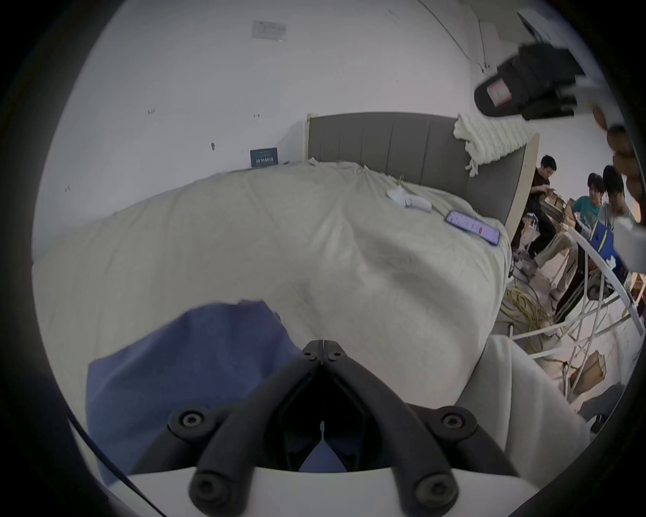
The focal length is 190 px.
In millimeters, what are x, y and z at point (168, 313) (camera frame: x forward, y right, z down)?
(179, -193, 67)

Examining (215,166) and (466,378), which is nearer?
(466,378)

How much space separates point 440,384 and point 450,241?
31.6 centimetres

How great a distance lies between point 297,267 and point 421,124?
2.146 ft

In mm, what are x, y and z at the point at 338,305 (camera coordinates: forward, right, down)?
(217, 17, 54)

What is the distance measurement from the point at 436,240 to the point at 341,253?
217 mm

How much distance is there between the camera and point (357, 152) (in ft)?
2.56

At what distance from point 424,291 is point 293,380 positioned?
231mm

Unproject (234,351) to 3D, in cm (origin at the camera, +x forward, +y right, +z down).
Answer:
(14.7, -8.1, 8.4)

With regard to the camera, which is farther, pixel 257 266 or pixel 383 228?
pixel 383 228

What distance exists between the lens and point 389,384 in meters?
0.14

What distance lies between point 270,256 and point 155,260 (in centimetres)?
21.9

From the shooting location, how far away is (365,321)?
0.20m

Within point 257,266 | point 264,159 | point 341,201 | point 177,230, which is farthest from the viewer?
point 264,159

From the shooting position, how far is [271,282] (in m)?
0.24

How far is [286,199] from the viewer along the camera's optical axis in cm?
47.2

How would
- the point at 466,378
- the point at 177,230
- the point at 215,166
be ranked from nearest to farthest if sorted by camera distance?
the point at 466,378, the point at 177,230, the point at 215,166

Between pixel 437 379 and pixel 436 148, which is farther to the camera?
pixel 436 148

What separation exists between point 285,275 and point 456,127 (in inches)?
24.97

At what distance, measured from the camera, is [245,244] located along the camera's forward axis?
0.30 m

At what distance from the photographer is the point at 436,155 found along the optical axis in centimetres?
50.1

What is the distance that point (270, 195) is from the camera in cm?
50.0

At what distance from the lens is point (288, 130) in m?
1.04
